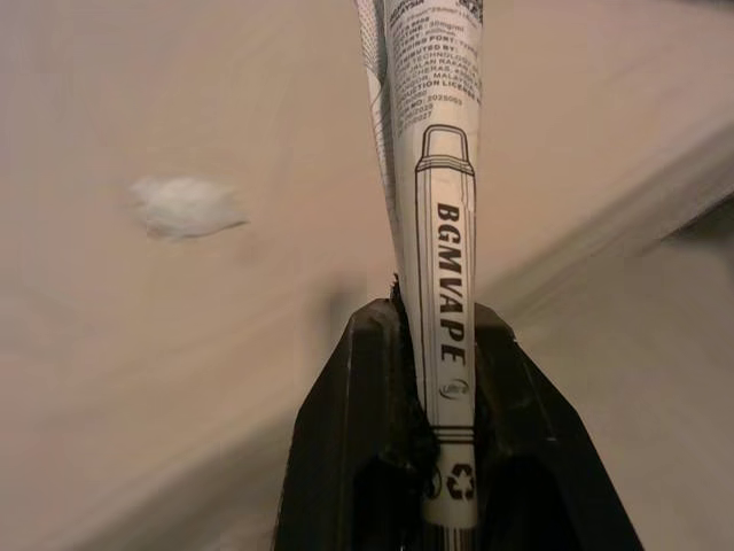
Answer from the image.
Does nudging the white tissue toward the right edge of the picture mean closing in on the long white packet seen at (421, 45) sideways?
yes

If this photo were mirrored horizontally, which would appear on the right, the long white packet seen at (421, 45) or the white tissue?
the white tissue

